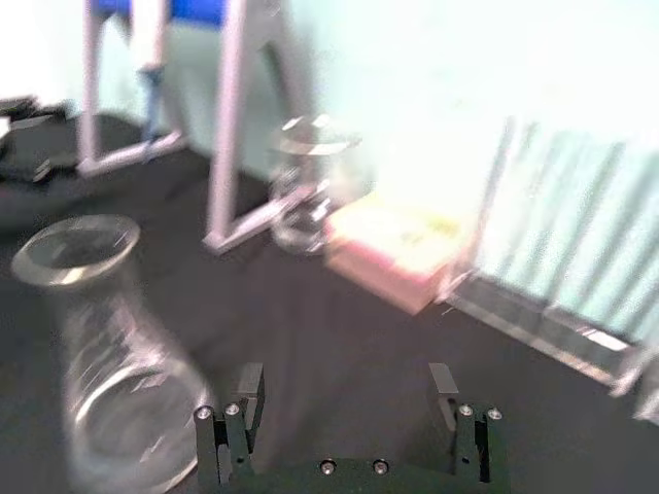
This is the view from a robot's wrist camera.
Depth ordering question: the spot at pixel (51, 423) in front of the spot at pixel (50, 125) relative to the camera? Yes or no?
yes
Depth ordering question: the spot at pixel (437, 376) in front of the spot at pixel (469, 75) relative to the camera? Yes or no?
yes
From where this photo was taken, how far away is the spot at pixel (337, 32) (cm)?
40.7 centimeters
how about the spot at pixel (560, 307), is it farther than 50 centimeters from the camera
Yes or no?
no
